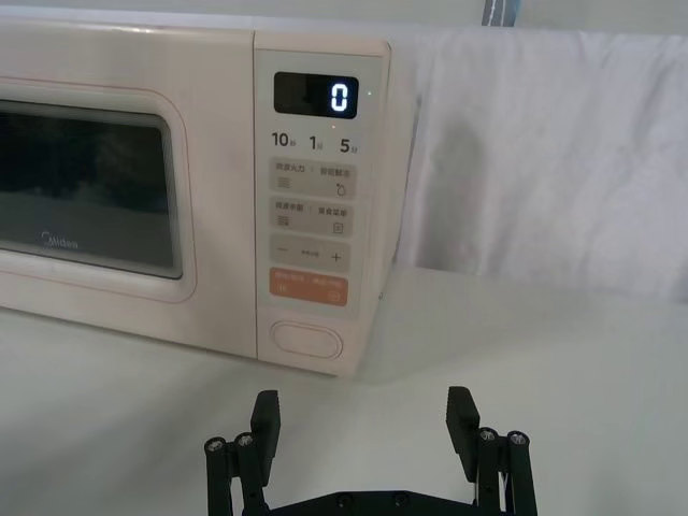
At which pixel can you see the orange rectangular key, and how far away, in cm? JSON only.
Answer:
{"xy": [309, 288], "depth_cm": 30.6}

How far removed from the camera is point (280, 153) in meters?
0.272

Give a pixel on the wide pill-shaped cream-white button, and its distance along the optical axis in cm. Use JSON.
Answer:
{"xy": [309, 340], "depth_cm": 32.5}

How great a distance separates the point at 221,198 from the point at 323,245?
7.8cm

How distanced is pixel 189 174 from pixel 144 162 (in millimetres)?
37

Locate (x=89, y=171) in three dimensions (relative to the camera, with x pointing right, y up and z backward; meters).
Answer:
(-0.189, 0.067, -0.313)

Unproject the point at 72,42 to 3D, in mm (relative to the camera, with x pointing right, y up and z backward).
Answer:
(-173, 140, -268)

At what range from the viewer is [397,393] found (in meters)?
0.340

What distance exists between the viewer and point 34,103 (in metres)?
0.294

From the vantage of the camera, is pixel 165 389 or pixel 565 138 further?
pixel 565 138

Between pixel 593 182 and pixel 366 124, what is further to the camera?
pixel 593 182

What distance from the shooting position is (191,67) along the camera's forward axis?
0.262m

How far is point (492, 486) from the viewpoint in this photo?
134 millimetres

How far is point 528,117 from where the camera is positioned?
1.811 ft

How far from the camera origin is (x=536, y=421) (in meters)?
0.323

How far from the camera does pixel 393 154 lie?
1.084 ft

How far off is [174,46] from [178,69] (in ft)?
0.042

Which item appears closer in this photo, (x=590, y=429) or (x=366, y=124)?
(x=366, y=124)

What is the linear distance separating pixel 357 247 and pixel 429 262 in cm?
38.8
